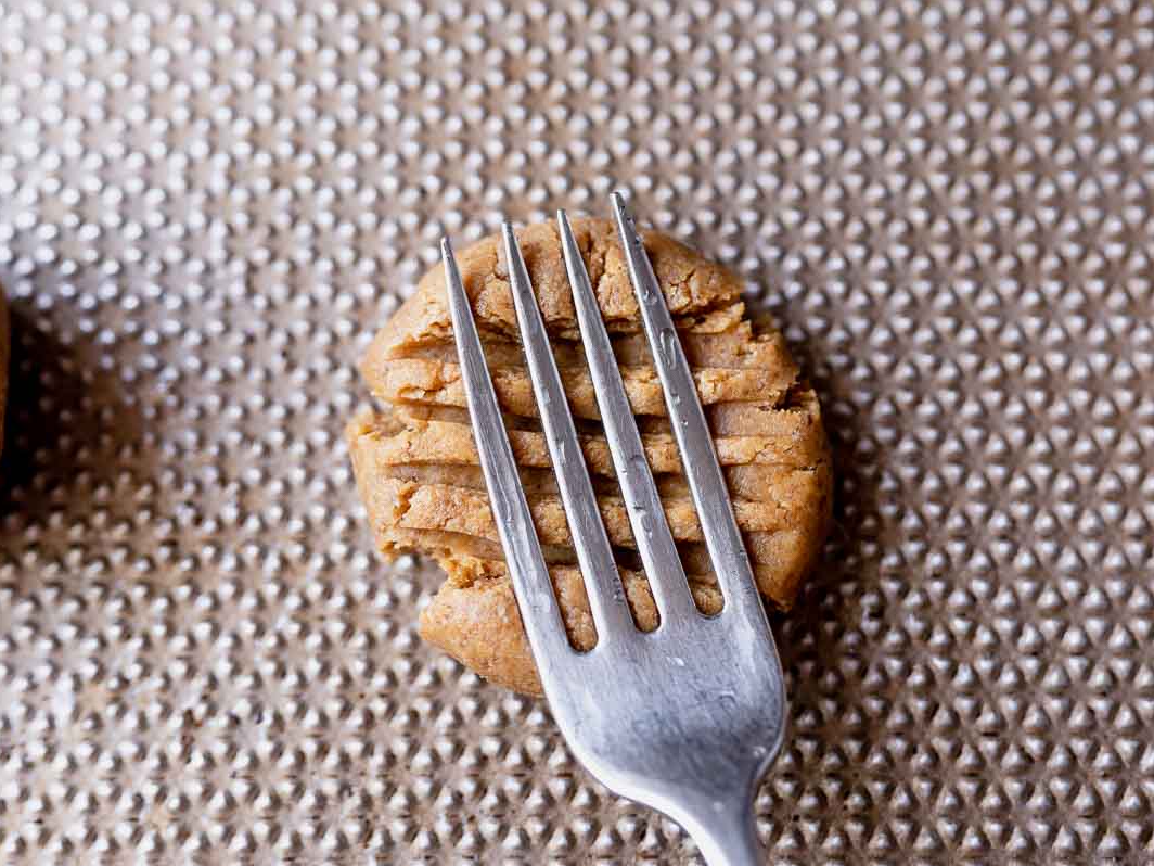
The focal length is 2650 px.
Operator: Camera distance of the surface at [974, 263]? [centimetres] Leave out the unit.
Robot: 29.5
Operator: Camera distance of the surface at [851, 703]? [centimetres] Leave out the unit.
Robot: 28.4
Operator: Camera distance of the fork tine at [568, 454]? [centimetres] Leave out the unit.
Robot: 27.2
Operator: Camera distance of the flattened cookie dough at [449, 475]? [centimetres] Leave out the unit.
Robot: 27.9
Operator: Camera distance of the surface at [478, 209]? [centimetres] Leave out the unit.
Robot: 29.6
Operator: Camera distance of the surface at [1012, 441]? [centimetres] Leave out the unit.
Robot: 29.1
